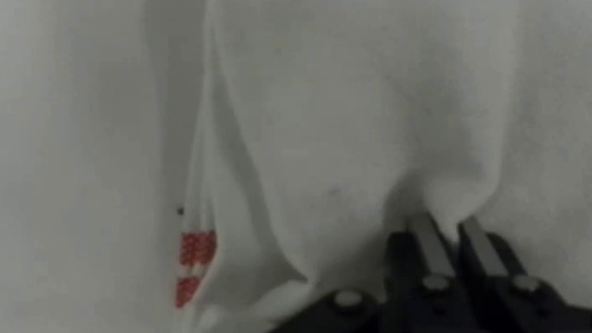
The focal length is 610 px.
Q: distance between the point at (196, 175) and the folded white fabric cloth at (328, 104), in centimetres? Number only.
4.2
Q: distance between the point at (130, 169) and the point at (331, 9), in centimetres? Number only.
7.0
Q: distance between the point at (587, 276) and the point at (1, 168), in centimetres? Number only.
16.2
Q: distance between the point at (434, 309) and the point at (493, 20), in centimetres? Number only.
7.3
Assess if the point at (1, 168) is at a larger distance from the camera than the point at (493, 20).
Yes
